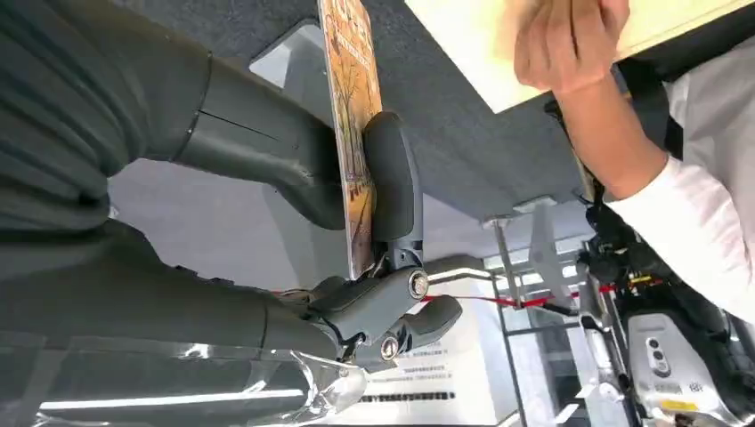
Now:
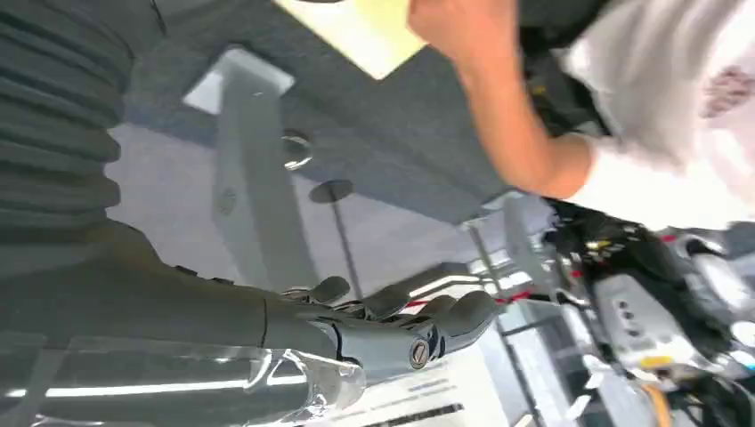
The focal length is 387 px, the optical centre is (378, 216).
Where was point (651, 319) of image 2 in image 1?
[682, 365]
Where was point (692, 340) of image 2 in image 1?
[720, 393]
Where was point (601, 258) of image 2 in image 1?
[640, 292]
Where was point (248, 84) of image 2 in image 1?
[316, 62]
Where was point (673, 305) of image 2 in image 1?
[709, 355]
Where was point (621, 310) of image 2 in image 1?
[652, 348]
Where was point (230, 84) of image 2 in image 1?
[298, 59]
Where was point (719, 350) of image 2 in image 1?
[750, 409]
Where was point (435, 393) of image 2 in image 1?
[430, 378]
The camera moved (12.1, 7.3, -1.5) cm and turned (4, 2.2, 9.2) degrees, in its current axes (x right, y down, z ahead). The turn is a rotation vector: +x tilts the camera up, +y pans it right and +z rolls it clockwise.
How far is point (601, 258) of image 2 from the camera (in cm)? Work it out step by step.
Match in image 1: (640, 292)
Lens distortion: small
Corrected for the turn = (640, 292) rotated by (-4, -2.2, -9.2) degrees = (633, 277)
Shift in x = 633 - 601 = 32 px
Pixels from centre = 633 - 378 = 255 px
Depth = (focal length · move right - pixels from centre · move ahead) / shift = (387 · 12.1 - 255 · (-1.5)) / 32 = (4682.7 - (-382.5)) / 32 = 5065.2 / 32 = 158.3 cm
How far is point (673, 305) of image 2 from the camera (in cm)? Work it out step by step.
Match in image 1: (709, 355)
Lens distortion: small
Corrected for the turn = (709, 355) rotated by (-4, -2.2, -9.2) degrees = (711, 327)
Shift in x = 711 - 673 = 38 px
Pixels from centre = 711 - 378 = 333 px
Depth = (focal length · move right - pixels from centre · move ahead) / shift = (387 · 12.1 - 333 · (-1.5)) / 38 = (4682.7 - (-499.5)) / 38 = 5182.2 / 38 = 136.4 cm
